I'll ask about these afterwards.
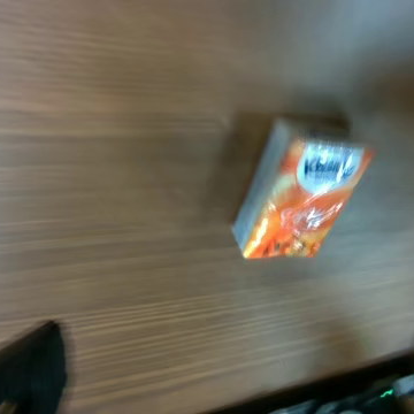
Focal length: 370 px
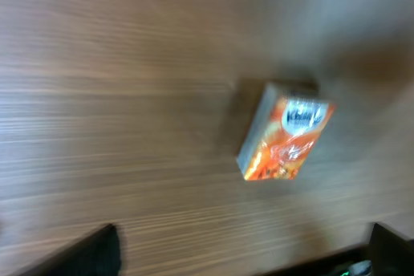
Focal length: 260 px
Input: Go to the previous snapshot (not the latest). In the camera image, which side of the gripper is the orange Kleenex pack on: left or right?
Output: right
